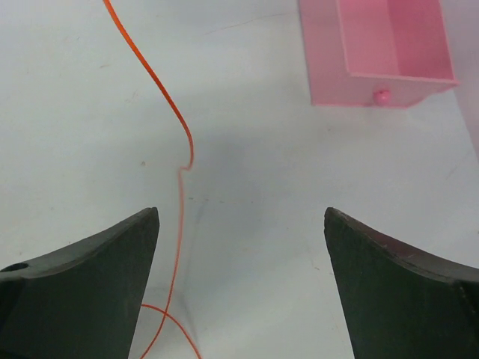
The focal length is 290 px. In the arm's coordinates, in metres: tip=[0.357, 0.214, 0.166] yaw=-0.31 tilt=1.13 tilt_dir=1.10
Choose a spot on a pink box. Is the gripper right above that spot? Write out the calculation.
Pink box: pixel (378, 52)
Spot straight below the gripper: (194, 229)
Offset right in the image ≈ 0.238 m
Offset up in the image ≈ 0.239 m
Image right, in the arm's axes = (cos(yaw), sin(yaw)) = (cos(-0.31), sin(-0.31)) = (0.952, -0.305)
Image up, in the arm's axes = (-sin(yaw), cos(yaw)) = (0.305, 0.952)
Move = offset right * image right + offset up * image up = 0.238 * (0.952, -0.305) + 0.239 * (0.305, 0.952) = (0.299, 0.155) m
New position = tip + move = (0.357, 0.214) + (0.299, 0.155) = (0.656, 0.369) m
Distance to move = sqrt(0.299^2 + 0.155^2) = 0.337 m
Lined up (within 0.02 m)? 0.337 >= 0.02, so no
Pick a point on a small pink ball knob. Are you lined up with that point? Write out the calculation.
Small pink ball knob: pixel (383, 95)
Spot straight below the gripper: (194, 229)
Offset right in the image ≈ 0.204 m
Offset up in the image ≈ 0.151 m
Image right, in the arm's axes = (cos(yaw), sin(yaw)) = (cos(-0.31), sin(-0.31)) = (0.952, -0.305)
Image up, in the arm's axes = (-sin(yaw), cos(yaw)) = (0.305, 0.952)
Move = offset right * image right + offset up * image up = 0.204 * (0.952, -0.305) + 0.151 * (0.305, 0.952) = (0.240, 0.082) m
New position = tip + move = (0.357, 0.214) + (0.240, 0.082) = (0.597, 0.296) m
Distance to move = sqrt(0.240^2 + 0.082^2) = 0.254 m
Lined up (within 0.02 m)? 0.254 >= 0.02, so no
